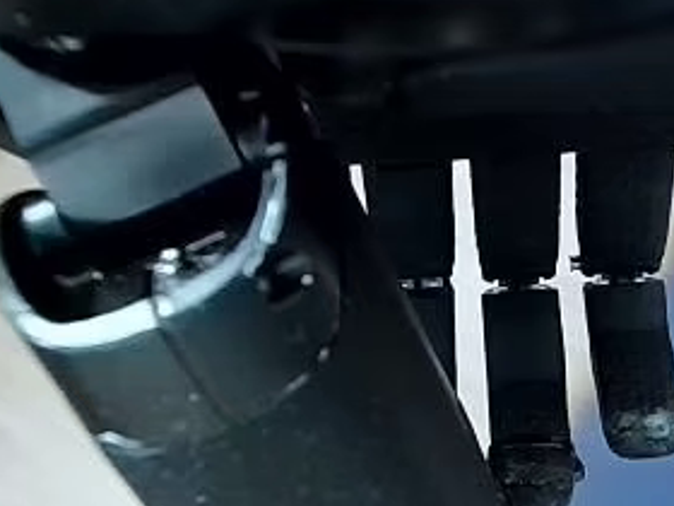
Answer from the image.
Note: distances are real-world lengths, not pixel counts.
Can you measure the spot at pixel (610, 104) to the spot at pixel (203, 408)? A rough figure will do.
5 centimeters
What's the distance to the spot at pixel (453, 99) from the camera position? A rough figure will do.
7 centimeters
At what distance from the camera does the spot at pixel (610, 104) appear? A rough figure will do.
7 centimeters
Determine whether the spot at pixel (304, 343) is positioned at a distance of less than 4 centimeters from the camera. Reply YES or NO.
NO
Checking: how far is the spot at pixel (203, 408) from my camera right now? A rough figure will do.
6 centimeters
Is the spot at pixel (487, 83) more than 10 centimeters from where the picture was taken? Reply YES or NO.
NO
